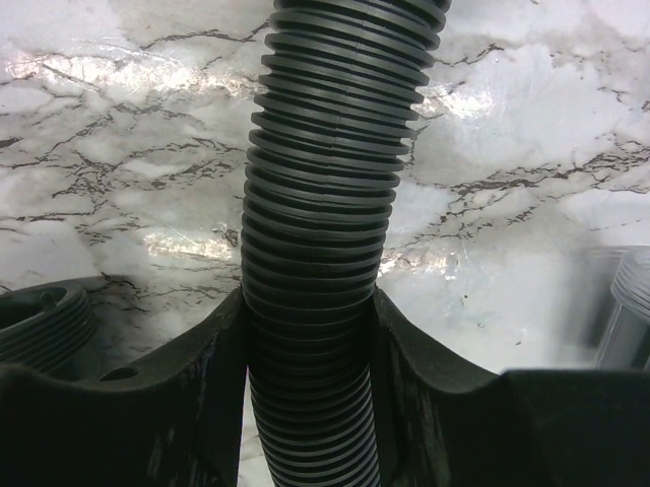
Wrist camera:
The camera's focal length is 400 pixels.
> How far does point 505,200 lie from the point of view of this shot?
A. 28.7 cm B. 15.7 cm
B
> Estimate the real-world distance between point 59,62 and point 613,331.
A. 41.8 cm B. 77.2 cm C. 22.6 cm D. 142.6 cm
C
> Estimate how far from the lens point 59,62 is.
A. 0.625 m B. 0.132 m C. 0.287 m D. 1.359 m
B
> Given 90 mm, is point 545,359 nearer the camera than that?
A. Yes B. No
B
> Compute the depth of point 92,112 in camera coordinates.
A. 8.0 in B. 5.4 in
B
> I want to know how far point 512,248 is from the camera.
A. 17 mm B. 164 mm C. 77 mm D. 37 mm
B
